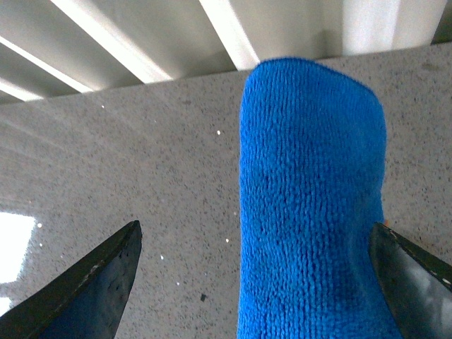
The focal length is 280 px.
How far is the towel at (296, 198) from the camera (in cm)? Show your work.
True span ≈ 6.2 cm
Edges: (240, 198), (380, 198)
Span in pixels = 380 - 240 = 140 px
Distance = focal length × true span / span in pixels = 280 × 6.2 / 140 = 12.4 cm
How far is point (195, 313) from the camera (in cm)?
28.9
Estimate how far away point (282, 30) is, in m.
0.316
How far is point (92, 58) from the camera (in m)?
0.437
